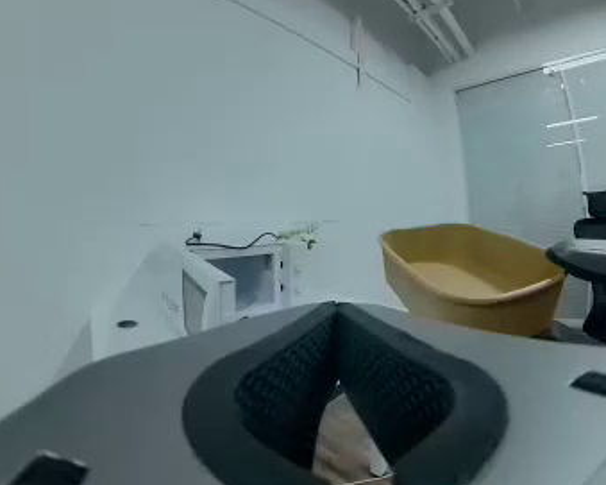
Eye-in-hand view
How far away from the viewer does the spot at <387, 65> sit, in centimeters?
210.2 cm.

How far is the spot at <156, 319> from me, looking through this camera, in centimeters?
104.6 cm.

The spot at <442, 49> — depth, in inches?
88.5 in.

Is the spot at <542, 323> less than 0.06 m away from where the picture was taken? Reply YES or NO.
NO.

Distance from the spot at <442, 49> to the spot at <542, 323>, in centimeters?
335.6 cm.

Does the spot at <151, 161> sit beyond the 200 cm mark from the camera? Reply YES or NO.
NO.

